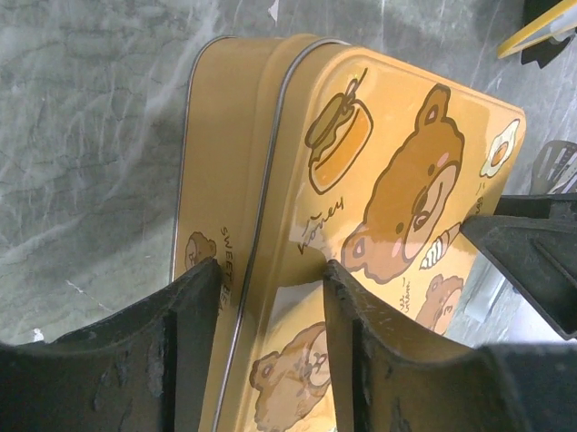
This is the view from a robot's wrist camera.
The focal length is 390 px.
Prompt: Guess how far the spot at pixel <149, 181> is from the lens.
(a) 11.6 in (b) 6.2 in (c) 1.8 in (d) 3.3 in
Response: (b) 6.2 in

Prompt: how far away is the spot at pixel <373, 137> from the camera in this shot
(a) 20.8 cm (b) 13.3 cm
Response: (b) 13.3 cm

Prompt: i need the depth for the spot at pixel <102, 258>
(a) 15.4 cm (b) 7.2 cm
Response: (a) 15.4 cm

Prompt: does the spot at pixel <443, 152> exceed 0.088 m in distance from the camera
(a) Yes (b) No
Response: (a) Yes

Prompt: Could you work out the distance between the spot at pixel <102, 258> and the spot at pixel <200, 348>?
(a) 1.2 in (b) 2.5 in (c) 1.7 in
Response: (b) 2.5 in

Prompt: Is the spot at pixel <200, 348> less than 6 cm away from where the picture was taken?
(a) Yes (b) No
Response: (b) No

